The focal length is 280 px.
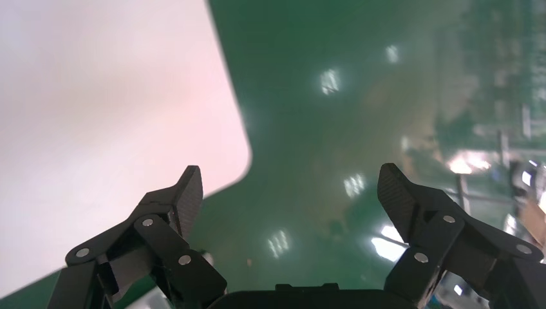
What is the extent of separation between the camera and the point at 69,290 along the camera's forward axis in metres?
0.074
